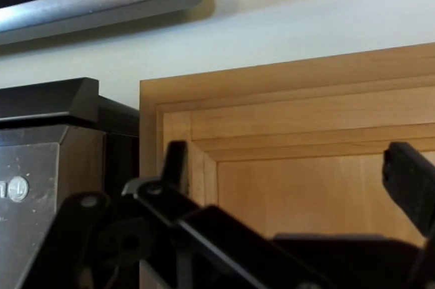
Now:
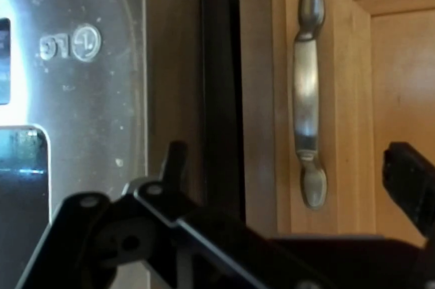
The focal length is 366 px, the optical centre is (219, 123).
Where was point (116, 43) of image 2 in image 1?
[38, 191]
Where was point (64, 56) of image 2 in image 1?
[2, 197]
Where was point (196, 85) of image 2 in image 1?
hidden
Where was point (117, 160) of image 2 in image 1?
hidden
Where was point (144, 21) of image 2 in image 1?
[57, 178]
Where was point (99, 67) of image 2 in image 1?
[25, 206]
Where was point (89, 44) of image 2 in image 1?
[20, 190]
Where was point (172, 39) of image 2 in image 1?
[79, 184]
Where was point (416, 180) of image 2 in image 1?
on the gripper
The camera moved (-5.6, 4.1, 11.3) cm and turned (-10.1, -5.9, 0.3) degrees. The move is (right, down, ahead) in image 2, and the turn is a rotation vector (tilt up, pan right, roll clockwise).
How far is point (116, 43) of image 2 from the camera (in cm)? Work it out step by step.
In image 1: (38, 191)
Lens distortion: small
With the camera's turn undone = (38, 191) rotated by (10.1, 5.9, -0.3) degrees = (86, 125)
Disparity in y = 125 - 43 = 82 px
Pixels from centre = 125 - 123 = 2 px
Depth = (focal length * move down - pixels from centre * move ahead) / disparity = (366 * 4.1 - 2 * 11.3) / 82 = (1500.6 - 22.6) / 82 = 1478 / 82 = 18.0 cm
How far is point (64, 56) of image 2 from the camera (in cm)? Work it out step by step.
In image 1: (2, 197)
Lens distortion: small
With the camera's turn undone = (2, 197) rotated by (10.1, 5.9, -0.3) degrees = (54, 130)
Disparity in y = 130 - 56 = 74 px
Pixels from centre = 130 - 123 = 7 px
Depth = (focal length * move down - pixels from centre * move ahead) / disparity = (366 * 4.1 - 7 * 11.3) / 74 = (1500.6 - 79.1) / 74 = 1421.5 / 74 = 19.2 cm
